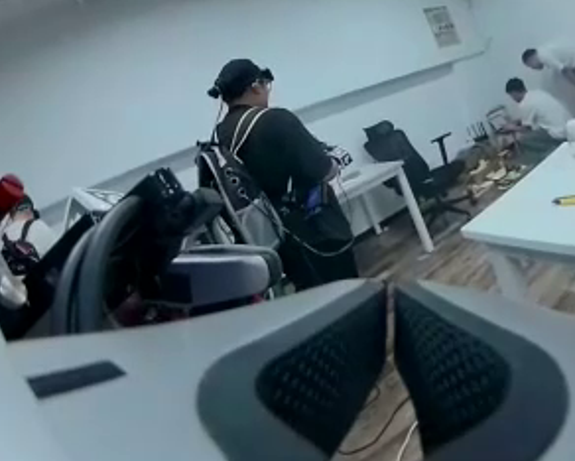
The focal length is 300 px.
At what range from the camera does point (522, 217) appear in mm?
522

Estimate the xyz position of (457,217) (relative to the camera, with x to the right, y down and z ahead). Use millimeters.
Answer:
(1441, -44, 2331)

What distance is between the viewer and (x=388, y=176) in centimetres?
191.6

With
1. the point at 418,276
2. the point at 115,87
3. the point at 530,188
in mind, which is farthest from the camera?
the point at 115,87

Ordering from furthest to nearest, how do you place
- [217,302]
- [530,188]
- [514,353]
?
[530,188]
[217,302]
[514,353]

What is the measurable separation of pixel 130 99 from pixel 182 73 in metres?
0.478

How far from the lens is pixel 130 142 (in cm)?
244.6

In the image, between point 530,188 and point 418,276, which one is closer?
point 530,188

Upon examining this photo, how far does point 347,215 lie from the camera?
2930 millimetres

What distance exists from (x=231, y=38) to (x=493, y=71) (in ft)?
10.856

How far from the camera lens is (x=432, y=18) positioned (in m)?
2.617

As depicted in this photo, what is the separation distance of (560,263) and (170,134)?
2.679 metres

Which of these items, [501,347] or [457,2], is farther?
[457,2]

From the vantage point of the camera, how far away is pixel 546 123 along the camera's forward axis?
76.45 inches

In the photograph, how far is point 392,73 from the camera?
8.785ft

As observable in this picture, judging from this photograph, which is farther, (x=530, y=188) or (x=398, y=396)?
(x=398, y=396)

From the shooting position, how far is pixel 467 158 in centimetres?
280.4

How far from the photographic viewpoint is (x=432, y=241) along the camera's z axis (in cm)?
224.4

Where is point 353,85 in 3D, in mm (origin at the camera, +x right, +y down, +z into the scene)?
(592, -1394, 2634)

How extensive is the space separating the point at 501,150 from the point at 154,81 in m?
3.570

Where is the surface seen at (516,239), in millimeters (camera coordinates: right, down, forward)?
(436, 46, 484)

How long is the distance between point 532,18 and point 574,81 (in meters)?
1.034

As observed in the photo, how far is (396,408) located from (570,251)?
1136 mm
